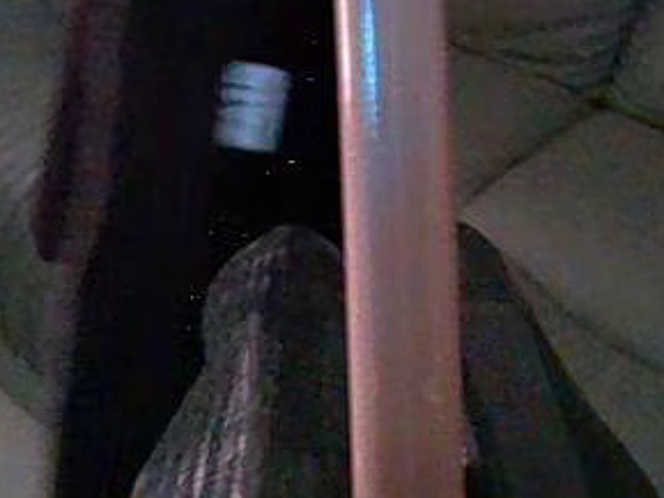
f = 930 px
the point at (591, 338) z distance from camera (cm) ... 60.9
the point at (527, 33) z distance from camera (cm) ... 86.0
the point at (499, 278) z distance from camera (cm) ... 8.0
